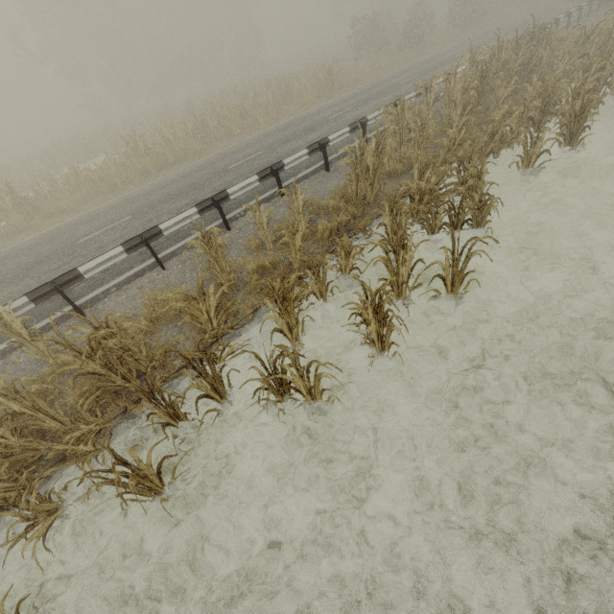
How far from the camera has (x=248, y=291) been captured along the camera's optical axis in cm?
614

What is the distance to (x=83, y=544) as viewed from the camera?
161 inches

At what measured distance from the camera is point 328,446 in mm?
4340

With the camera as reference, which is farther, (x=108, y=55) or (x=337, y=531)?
(x=108, y=55)

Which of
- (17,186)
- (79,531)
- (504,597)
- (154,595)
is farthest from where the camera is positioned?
(17,186)

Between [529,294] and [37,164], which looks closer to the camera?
[529,294]

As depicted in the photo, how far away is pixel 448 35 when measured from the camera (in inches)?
1119

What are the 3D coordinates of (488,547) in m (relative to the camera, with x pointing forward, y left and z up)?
(3.21, -1.90, -2.51)

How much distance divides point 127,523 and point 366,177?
7534mm

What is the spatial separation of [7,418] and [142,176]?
1454cm

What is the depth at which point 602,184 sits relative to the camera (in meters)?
7.54

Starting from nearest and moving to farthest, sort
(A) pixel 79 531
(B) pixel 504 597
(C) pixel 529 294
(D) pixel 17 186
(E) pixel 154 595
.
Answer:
(B) pixel 504 597, (E) pixel 154 595, (A) pixel 79 531, (C) pixel 529 294, (D) pixel 17 186

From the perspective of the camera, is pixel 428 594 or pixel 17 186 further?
pixel 17 186

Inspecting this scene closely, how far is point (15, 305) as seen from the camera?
6074 millimetres

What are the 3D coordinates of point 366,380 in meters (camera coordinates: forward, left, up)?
(4.99, -0.96, -1.19)

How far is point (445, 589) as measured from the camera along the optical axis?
305 cm

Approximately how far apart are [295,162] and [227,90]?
22.5 metres

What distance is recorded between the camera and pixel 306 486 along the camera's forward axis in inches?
158

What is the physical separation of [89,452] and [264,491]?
7.93 feet

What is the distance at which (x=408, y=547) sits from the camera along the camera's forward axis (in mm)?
3354

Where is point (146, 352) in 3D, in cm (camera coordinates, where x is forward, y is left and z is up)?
(517, 271, -77)

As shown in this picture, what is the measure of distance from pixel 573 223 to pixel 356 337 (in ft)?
18.3
